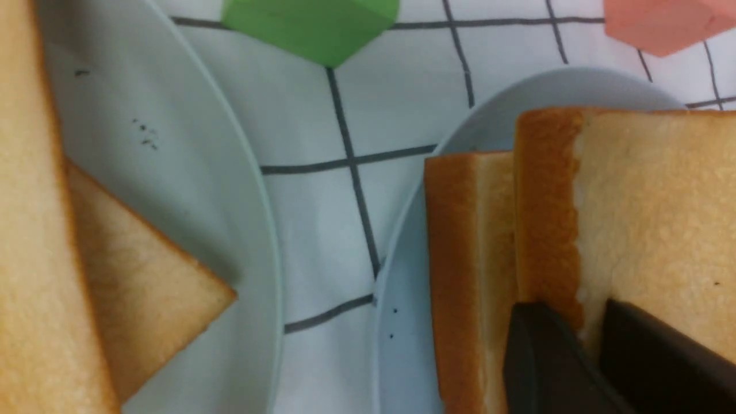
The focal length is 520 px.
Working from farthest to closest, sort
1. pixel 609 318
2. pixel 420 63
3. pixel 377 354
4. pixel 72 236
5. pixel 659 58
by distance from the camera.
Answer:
pixel 659 58 → pixel 420 63 → pixel 377 354 → pixel 609 318 → pixel 72 236

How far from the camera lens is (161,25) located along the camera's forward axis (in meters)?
0.116

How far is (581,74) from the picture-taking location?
17.8 centimetres

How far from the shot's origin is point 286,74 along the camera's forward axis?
148 millimetres

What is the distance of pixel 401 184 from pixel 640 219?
0.070 metres

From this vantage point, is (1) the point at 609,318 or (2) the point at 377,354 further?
(2) the point at 377,354

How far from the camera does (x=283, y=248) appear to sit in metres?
0.140

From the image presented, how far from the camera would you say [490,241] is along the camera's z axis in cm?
12.6

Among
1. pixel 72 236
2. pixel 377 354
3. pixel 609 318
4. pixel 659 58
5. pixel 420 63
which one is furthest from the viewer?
pixel 659 58

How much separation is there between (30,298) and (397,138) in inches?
4.26

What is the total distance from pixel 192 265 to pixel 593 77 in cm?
14.9

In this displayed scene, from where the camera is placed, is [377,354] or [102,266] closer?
[102,266]

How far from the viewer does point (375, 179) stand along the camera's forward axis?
0.516ft

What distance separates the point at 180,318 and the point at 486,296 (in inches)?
2.77

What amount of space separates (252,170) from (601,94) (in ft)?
0.434

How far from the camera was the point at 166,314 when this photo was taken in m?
0.103

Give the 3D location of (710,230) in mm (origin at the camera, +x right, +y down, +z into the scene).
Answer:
(80, 4, 123)

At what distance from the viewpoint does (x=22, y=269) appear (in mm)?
83

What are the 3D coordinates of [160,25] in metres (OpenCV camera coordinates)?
(-0.047, -0.042, 0.116)

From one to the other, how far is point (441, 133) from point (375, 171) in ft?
0.094

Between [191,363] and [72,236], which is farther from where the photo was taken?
[191,363]

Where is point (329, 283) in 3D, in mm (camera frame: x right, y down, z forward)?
(-11, 19, 143)

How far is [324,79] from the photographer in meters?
0.154
